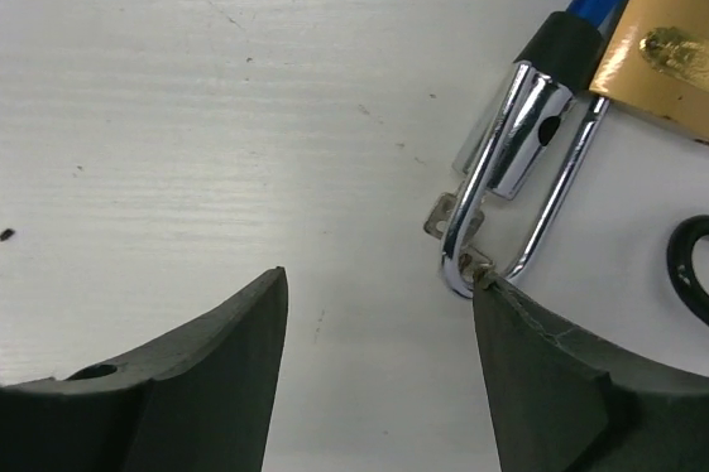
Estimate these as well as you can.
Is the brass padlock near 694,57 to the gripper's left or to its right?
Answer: Right.
